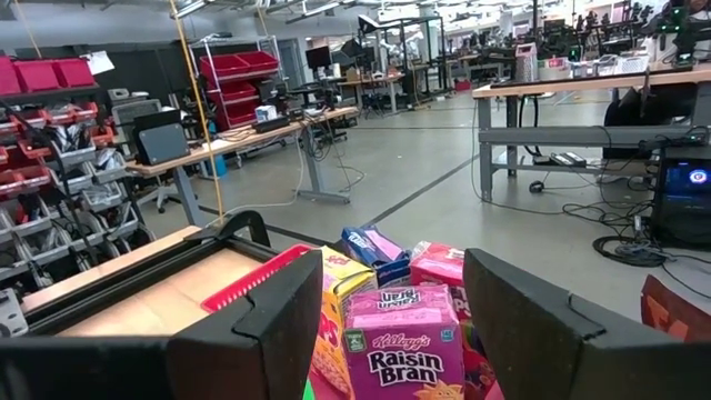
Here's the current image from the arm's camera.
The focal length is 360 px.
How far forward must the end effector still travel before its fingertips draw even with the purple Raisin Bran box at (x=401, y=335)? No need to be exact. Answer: 8 cm.
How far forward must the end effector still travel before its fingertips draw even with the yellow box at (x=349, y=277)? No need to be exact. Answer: 14 cm.
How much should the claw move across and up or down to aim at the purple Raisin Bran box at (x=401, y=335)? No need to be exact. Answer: Right 2 cm, down 10 cm.
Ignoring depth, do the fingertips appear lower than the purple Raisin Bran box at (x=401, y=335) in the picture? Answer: No.
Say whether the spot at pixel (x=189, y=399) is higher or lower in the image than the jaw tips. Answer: Lower.
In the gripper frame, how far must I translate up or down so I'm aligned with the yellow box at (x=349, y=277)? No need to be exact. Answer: Down 9 cm.
